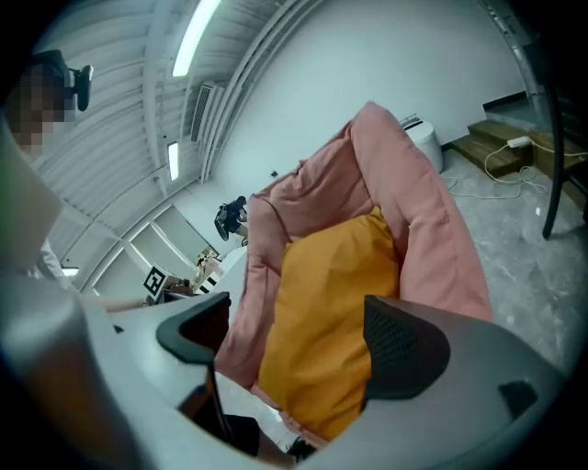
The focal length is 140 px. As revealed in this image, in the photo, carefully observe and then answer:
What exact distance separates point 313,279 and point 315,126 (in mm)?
2303

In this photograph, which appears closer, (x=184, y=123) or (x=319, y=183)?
(x=319, y=183)

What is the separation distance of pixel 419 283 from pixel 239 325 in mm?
486

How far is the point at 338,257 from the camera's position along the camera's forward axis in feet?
0.953

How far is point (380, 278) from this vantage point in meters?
0.240

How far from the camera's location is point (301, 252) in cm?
39.1

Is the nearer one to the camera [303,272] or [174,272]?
[303,272]

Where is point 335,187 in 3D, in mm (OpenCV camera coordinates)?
(126, -130, 401)

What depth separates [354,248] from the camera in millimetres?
285

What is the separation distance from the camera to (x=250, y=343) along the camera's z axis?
0.340 metres

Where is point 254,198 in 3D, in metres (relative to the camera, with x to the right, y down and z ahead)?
(-0.183, -0.149, 0.625)

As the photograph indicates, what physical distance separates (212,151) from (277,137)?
1758 mm

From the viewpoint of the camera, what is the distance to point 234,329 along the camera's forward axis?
374 millimetres

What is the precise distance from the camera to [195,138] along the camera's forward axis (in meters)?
2.102

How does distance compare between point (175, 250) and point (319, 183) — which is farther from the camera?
point (175, 250)

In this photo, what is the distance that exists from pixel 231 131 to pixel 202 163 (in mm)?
1566

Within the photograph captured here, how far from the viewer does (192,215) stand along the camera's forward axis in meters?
3.611

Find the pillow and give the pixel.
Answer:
(325, 331)
